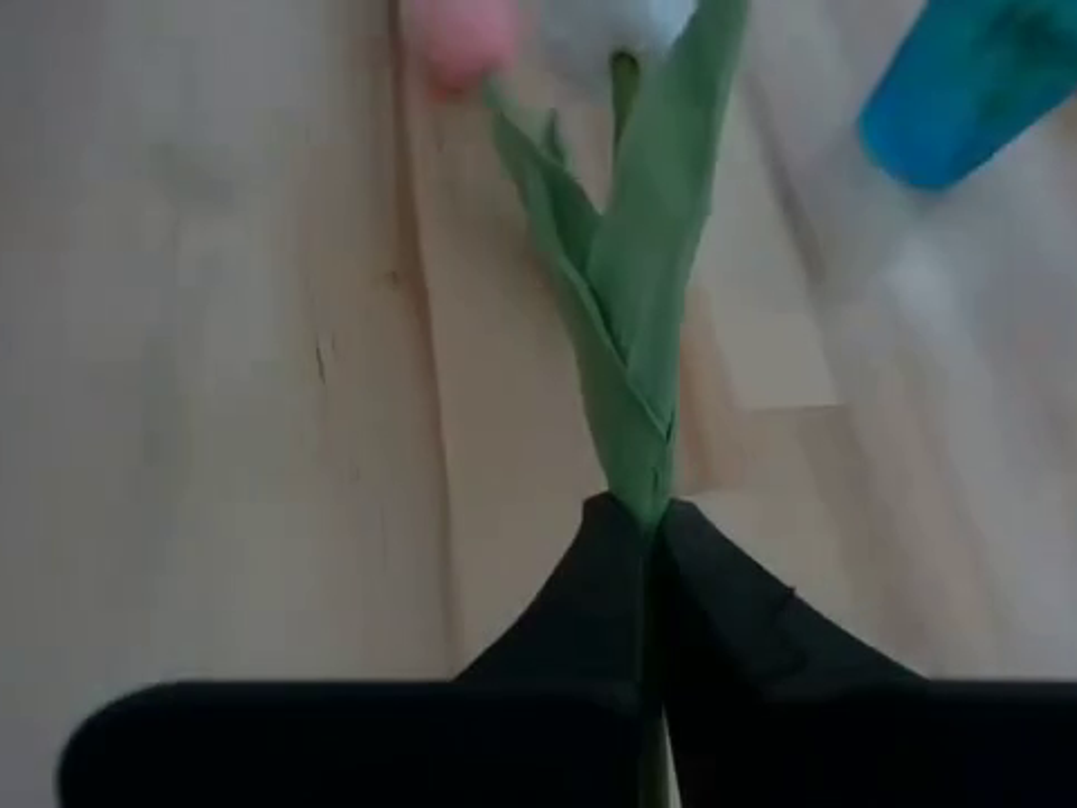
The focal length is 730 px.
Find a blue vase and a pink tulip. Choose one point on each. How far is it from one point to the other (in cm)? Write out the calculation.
Blue vase: pixel (999, 57), depth ~ 25.7 cm
Pink tulip: pixel (461, 54), depth ~ 25.0 cm
Difference across the image ~ 19.1 cm
Depth difference = 25.7 - 25.0 = 0.7 cm
Distance = sqrt(difference across the image**2 + depth difference**2) = sqrt(19.1**2 + 0.7**2) = 19.1 cm
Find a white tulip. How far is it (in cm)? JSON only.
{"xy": [624, 34], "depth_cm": 29.7}
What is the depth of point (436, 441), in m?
0.197
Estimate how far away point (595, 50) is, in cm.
28.8
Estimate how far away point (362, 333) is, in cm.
20.5
